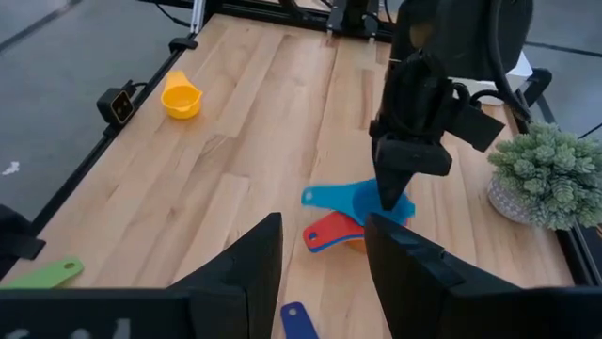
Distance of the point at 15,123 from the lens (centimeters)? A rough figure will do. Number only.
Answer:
160
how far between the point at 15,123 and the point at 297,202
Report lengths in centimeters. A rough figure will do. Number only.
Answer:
191
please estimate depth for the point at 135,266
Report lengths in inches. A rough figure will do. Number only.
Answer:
15
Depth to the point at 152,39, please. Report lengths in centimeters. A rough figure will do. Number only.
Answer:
220
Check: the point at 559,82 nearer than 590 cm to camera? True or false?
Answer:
True
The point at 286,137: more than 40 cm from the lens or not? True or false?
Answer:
True
